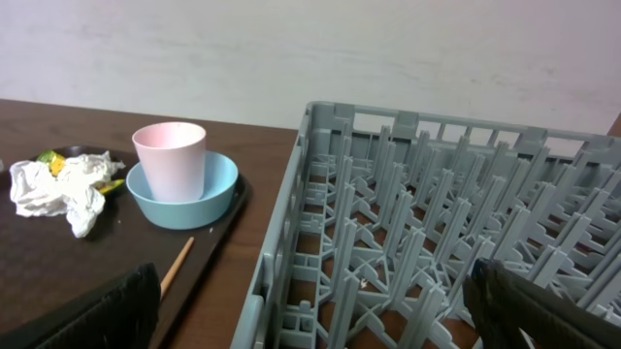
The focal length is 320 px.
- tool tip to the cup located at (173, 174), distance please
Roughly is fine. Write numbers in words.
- Twenty-seven centimetres
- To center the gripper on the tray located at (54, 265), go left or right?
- Left
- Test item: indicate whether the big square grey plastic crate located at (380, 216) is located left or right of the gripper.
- Right
